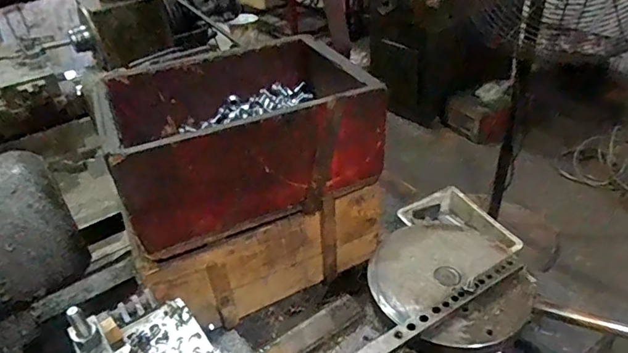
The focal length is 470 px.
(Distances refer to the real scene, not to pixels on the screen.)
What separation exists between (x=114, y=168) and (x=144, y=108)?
234 mm

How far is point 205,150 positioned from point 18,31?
2.40 metres

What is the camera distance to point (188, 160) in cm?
53.1

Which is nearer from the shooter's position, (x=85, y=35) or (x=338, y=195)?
(x=338, y=195)

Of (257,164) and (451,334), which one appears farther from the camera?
(257,164)

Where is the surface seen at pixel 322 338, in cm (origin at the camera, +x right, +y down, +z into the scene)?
(1.1, 19.1, 55.5)

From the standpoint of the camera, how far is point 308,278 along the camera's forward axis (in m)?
0.73

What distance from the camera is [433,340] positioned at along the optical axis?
0.51 m

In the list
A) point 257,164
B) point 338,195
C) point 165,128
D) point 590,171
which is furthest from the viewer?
point 590,171

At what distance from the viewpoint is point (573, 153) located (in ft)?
7.20

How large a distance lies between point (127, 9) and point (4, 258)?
0.79 metres

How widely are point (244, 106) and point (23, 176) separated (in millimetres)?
319

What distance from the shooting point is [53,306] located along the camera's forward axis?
78.3cm

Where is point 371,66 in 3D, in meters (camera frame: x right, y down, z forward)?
(0.311, -0.598, 2.569)

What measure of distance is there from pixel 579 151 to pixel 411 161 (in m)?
0.77

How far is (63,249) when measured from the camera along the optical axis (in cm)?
58.8

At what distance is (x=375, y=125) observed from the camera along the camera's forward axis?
25.55 inches

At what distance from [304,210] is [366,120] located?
15.1cm

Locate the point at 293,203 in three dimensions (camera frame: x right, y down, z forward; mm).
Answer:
(-27, 36, 639)

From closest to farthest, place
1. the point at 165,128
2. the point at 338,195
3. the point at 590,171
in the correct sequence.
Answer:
1. the point at 338,195
2. the point at 165,128
3. the point at 590,171

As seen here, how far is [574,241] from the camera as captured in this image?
6.023ft

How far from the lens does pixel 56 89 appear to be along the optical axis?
42.84 inches

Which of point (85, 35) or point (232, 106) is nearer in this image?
point (232, 106)
